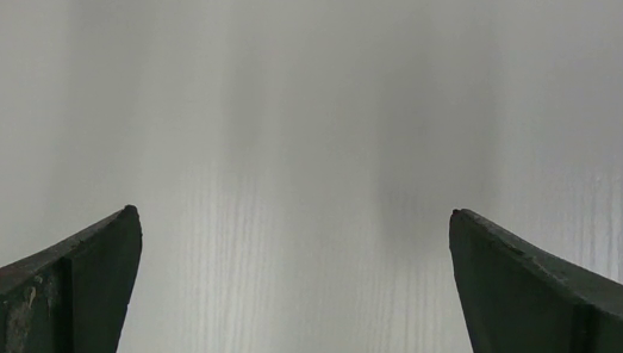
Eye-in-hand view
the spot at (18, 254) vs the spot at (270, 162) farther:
The spot at (18, 254).
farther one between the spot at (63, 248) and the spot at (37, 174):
The spot at (37, 174).
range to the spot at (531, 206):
10.5 inches.
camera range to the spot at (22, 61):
15.8 inches.
